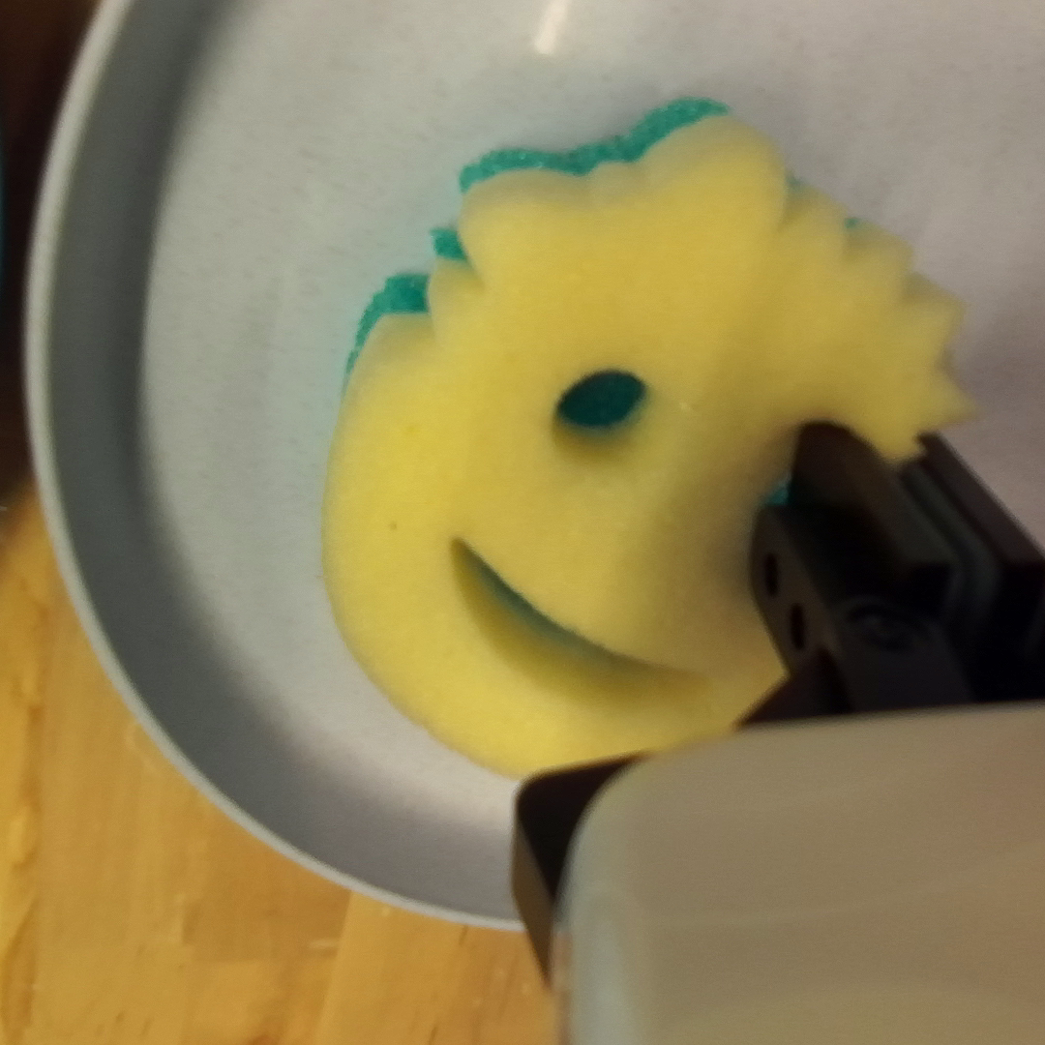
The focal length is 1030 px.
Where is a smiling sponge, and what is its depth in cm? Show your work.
Location: (660, 310)
Opposite edges: (414, 718), (794, 181)
Size in the image = √((794 - 414)² + (718 - 181)²) = 658 px
True size ≈ 9.6 cm
Depth = focal length · true size / size in the image = 1030 · 9.6 / 658 = 15.0 cm
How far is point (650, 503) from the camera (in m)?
0.150
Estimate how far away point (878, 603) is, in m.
0.116
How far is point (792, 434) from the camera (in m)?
0.147
